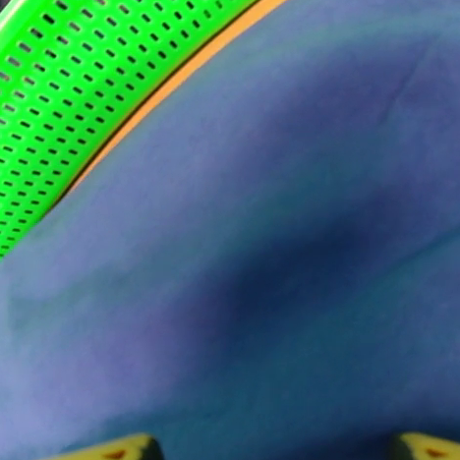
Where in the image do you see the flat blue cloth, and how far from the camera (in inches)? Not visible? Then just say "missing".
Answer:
(344, 237), 4.9 inches
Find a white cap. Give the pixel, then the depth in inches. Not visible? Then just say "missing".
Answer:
missing
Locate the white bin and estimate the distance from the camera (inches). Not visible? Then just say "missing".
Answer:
missing
